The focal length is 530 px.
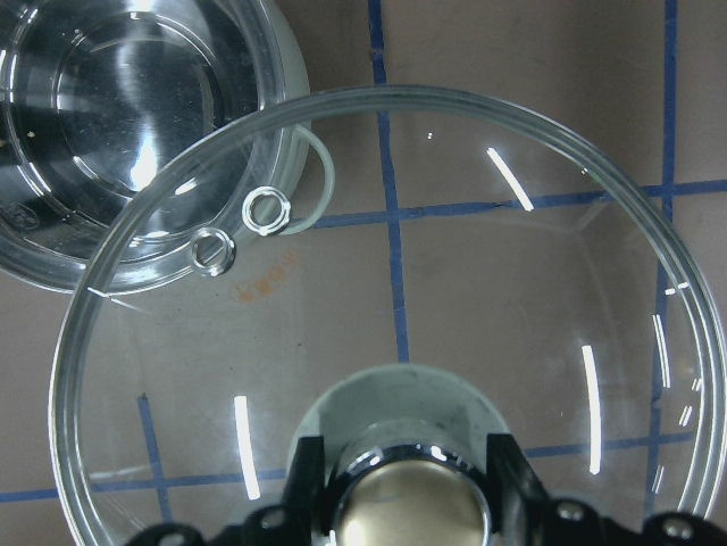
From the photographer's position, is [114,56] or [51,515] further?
[51,515]

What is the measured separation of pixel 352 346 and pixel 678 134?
0.331m

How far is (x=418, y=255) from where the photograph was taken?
1.518ft

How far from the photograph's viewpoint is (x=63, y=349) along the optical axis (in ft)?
0.607

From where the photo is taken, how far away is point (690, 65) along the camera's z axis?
42.8 centimetres

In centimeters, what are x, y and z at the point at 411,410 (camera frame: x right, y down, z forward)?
(1.3, 3.9, 15.0)

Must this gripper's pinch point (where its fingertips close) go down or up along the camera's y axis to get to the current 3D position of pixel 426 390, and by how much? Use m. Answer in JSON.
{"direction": "up", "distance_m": 0.023}

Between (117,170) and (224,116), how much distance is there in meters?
0.094

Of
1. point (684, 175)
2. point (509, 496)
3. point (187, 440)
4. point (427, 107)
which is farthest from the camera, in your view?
point (187, 440)

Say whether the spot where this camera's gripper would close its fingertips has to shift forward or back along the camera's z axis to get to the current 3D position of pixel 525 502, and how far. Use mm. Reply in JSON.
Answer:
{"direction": "back", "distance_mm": 42}

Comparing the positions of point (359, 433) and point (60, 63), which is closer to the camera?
point (359, 433)

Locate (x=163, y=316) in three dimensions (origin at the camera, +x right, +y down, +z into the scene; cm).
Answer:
(-18.2, 3.9, 47.5)

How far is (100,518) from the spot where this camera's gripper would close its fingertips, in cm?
11.6

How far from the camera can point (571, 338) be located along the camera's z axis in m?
0.479

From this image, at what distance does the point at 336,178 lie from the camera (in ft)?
1.469

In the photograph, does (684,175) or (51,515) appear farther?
(51,515)

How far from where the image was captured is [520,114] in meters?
0.180

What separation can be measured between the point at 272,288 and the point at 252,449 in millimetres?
161

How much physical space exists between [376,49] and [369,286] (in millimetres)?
196

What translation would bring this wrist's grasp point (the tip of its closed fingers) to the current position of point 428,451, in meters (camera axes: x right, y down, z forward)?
(0.004, -0.012, -0.025)

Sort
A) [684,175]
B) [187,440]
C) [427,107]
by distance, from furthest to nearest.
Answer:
[187,440]
[684,175]
[427,107]

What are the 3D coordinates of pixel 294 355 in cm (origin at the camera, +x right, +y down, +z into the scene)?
(-6.5, 7.5, 48.3)

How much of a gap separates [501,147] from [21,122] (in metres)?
0.372

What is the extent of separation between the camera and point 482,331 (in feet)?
1.568

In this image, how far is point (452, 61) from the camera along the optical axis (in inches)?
16.84

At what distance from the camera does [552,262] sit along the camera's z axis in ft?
1.522

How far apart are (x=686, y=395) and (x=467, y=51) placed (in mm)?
370
